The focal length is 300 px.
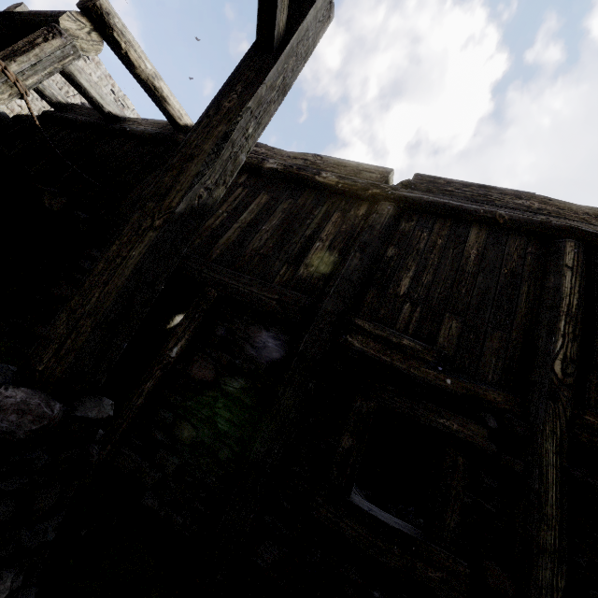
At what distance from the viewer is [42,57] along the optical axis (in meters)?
4.05

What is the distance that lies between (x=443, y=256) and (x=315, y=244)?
1780 millimetres

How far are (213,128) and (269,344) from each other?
2398 mm

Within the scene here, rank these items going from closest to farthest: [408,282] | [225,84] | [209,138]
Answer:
[209,138], [225,84], [408,282]

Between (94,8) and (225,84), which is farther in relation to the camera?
(94,8)

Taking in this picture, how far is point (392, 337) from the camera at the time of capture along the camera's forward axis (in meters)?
3.53

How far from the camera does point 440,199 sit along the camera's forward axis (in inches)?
176

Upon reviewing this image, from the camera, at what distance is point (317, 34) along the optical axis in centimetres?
252

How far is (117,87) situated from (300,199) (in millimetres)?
18331

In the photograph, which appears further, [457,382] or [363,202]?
[363,202]

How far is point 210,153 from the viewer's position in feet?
6.46

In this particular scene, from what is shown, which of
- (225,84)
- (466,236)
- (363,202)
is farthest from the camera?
(363,202)

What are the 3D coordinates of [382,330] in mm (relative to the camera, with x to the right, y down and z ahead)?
(1001, 375, 3578)

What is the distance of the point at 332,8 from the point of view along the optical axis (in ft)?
8.47

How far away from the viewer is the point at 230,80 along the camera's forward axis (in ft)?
7.12

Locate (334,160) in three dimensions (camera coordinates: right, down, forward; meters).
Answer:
(0.63, -2.51, 5.41)

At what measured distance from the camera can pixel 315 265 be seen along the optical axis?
427cm

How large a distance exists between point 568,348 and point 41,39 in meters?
7.55

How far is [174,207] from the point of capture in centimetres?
184

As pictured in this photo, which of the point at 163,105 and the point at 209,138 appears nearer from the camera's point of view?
the point at 209,138

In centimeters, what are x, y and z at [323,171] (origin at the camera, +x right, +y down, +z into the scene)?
(43, -223, 523)

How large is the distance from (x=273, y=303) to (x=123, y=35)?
4943 mm

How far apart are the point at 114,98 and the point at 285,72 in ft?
65.0
